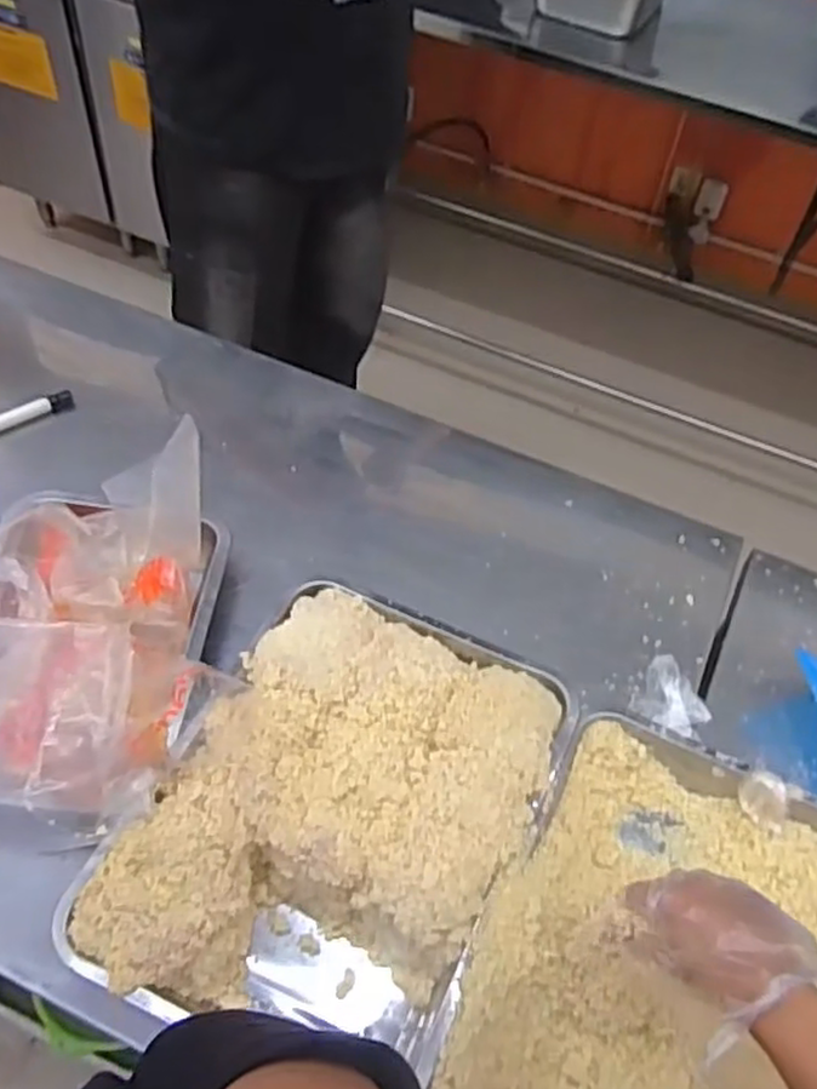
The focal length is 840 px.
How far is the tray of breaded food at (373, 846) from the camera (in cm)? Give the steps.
Endpoints: (427, 621), (265, 1009)
True size ≈ 33.4 cm
Apparent size = √((427 - 265)² + (1009 - 621)²) = 420 px
Distance from the camera = focal length · true size / apparent size = 840 · 33.4 / 420 = 66.8 cm
